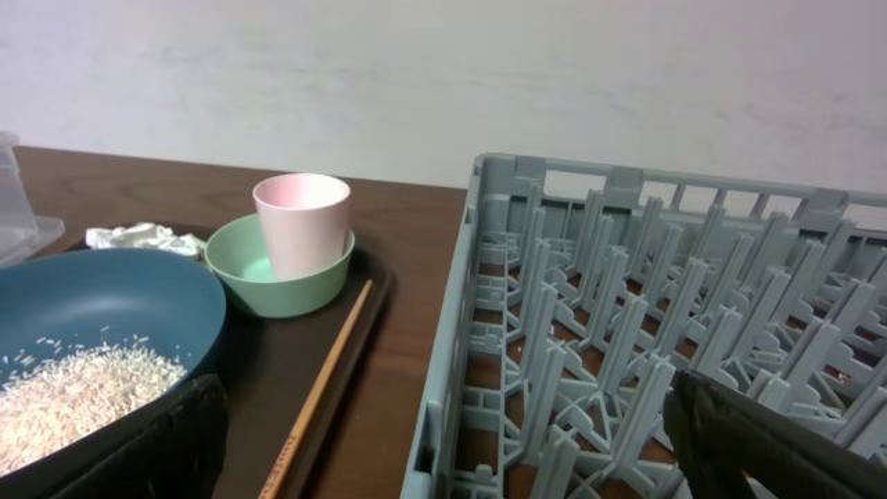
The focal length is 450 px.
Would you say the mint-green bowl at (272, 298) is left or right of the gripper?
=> Left
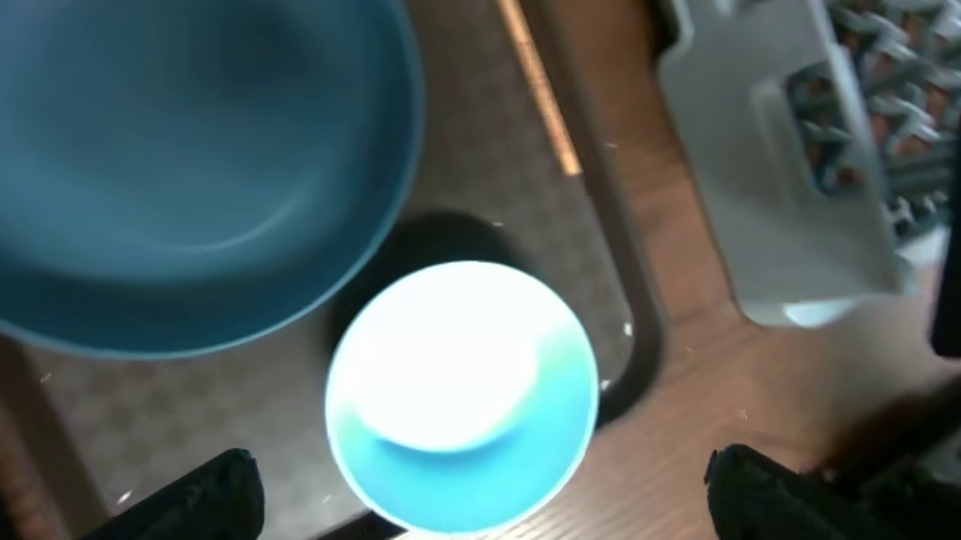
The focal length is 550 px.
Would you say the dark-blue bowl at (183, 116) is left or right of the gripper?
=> Left
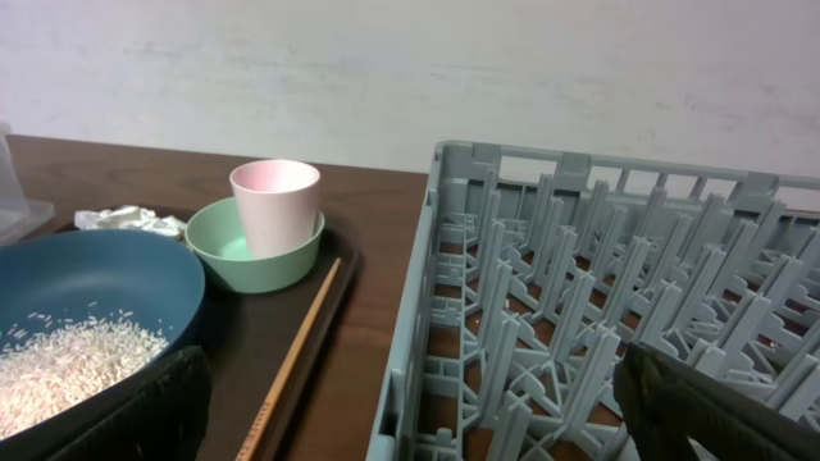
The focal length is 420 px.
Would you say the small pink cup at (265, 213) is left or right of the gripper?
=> Left
